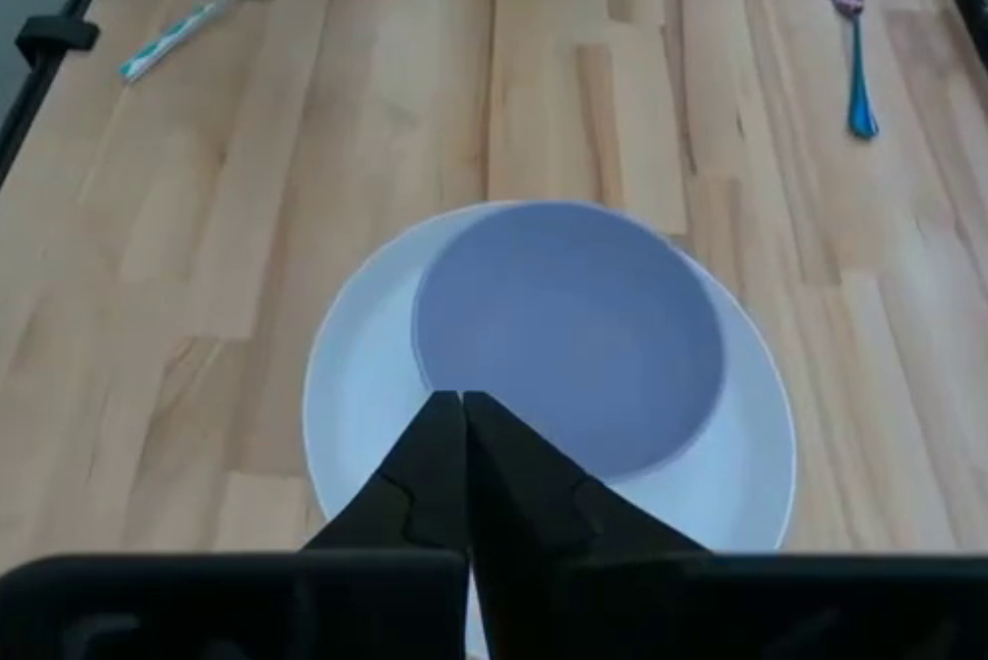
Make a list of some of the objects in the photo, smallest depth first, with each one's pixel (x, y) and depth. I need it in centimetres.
white plate: [733, 488]; 33.8 cm
purple bowl: [579, 318]; 37.1 cm

